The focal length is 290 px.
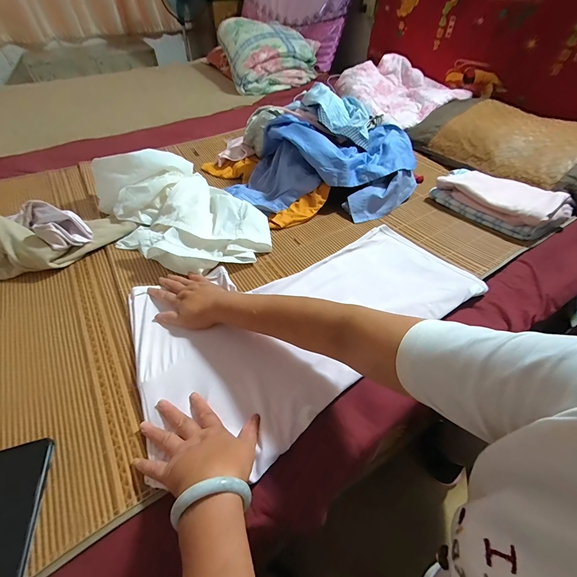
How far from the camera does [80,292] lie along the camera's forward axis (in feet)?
1.841

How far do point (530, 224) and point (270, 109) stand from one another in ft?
2.363

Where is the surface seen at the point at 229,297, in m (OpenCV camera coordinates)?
(-0.095, 0.015, 0.471)

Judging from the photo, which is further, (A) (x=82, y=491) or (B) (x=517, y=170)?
(B) (x=517, y=170)

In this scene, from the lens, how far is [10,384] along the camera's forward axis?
1.434 ft

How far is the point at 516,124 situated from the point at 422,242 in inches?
19.92

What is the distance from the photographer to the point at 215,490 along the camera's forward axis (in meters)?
0.271

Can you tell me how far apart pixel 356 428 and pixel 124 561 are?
30.4cm

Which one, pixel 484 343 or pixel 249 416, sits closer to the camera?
pixel 484 343

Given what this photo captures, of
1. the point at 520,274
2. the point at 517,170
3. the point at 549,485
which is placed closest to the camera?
the point at 549,485

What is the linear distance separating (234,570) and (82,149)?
47.64 inches

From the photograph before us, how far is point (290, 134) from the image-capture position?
0.719m

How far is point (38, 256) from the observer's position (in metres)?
0.564

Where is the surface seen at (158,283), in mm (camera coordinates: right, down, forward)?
(-259, -10, 582)

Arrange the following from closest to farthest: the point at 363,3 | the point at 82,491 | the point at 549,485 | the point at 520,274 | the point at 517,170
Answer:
the point at 549,485, the point at 82,491, the point at 520,274, the point at 517,170, the point at 363,3

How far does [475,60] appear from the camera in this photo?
3.242 ft

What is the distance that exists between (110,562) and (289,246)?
56.2 centimetres

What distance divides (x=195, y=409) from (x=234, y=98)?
4.823 ft

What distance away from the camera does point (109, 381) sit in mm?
440

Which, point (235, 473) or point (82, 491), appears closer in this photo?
point (235, 473)

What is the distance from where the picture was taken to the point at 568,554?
182mm

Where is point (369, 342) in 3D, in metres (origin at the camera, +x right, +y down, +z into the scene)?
(0.090, 0.061, 0.327)

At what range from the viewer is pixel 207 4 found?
2.041 meters
